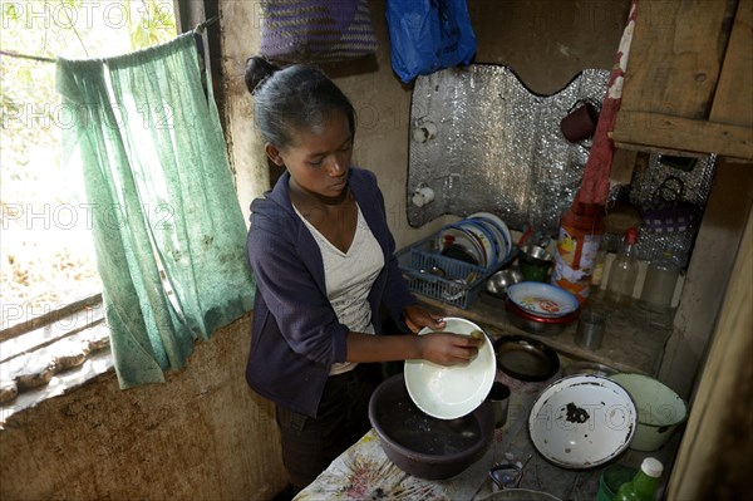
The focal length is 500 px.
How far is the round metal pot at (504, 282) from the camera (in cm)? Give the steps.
Edges: (489, 293), (517, 269)
Physical size ≈ 19.1 cm
Apparent size = √((517 − 489)² + (293 − 269)²) = 37 px
Depth = focal length × physical size ÷ apparent size = 500 × 19.1 ÷ 37 = 258.1 cm
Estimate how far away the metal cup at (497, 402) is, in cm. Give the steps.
Edges: (501, 382), (495, 428)
Physical size ≈ 14.8 cm
Apparent size = √((501 − 495)² + (428 − 382)²) = 46 px
Depth = focal length × physical size ÷ apparent size = 500 × 14.8 ÷ 46 = 160.9 cm
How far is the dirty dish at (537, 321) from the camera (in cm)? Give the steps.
Edges: (504, 307), (577, 317)
Physical size ≈ 32.5 cm
Apparent size = √((577 − 504)² + (317 − 307)²) = 74 px
Depth = focal length × physical size ÷ apparent size = 500 × 32.5 ÷ 74 = 219.6 cm
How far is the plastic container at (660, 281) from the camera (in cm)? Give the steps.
Edges: (668, 250), (653, 309)
Physical size ≈ 30.1 cm
Apparent size = √((668 − 653)² + (309 − 250)²) = 61 px
Depth = focal length × physical size ÷ apparent size = 500 × 30.1 ÷ 61 = 246.7 cm
